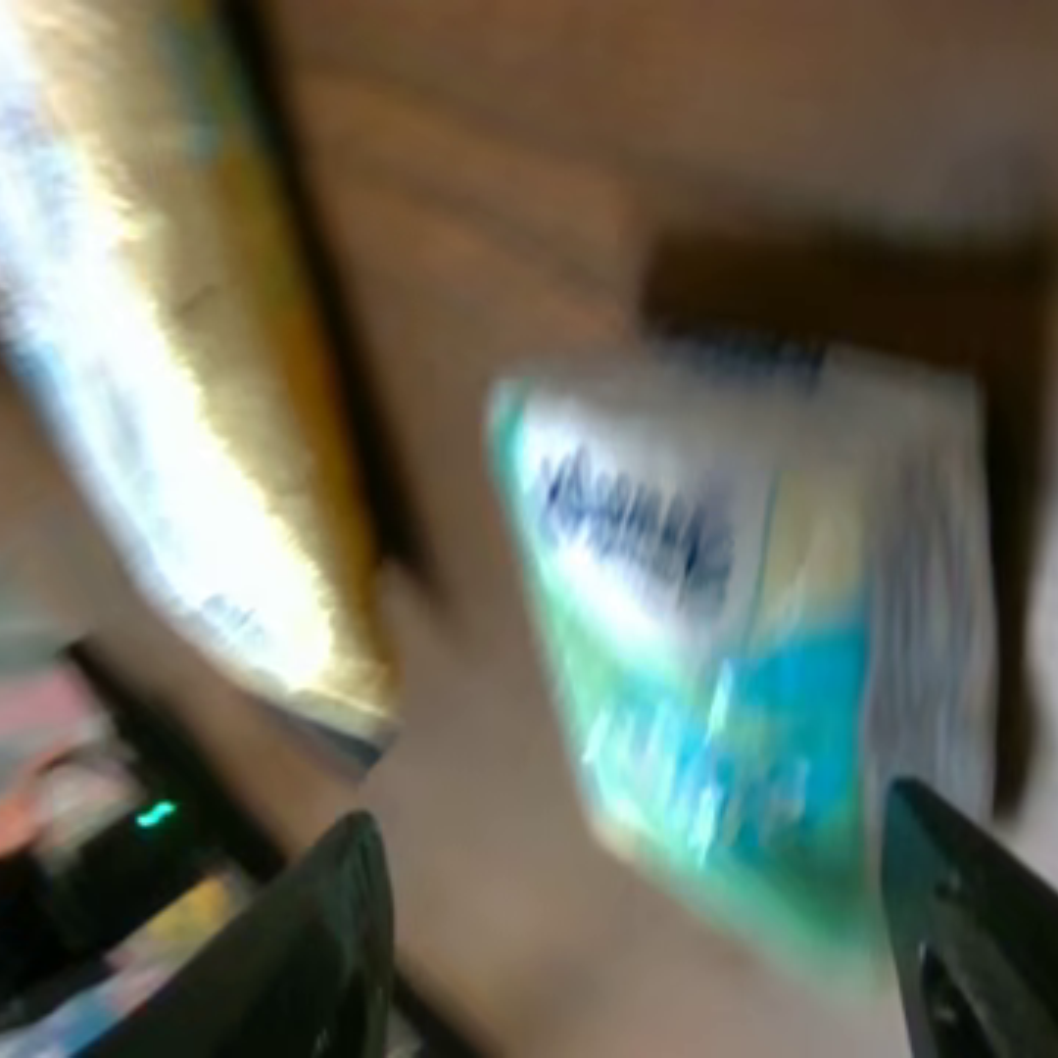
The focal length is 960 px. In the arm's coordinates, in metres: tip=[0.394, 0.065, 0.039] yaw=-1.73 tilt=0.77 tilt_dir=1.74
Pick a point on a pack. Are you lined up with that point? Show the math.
Pack: at (750, 662)
Spot straight below the gripper: (711, 773)
Gap right in the image ~ 0.000 m
Gap up in the image ~ 0.014 m
Image right, in the arm's axes = (cos(yaw), sin(yaw)) = (cos(-1.73), sin(-1.73)) = (-0.159, -0.987)
Image up, in the arm's axes = (-sin(yaw), cos(yaw)) = (0.987, -0.159)
Move = gap right * image right + gap up * image up = 0.000 * (-0.159, -0.987) + 0.014 * (0.987, -0.159) = (0.014, -0.002) m
Goal = tip + move = (0.394, 0.065) + (0.014, -0.002) = (0.408, 0.063) m
Distance to move = sqrt(0.014**2 + (-0.002)**2) = 0.014 m
Lined up (within 0.02 m)? 0.014 < 0.02, so yes
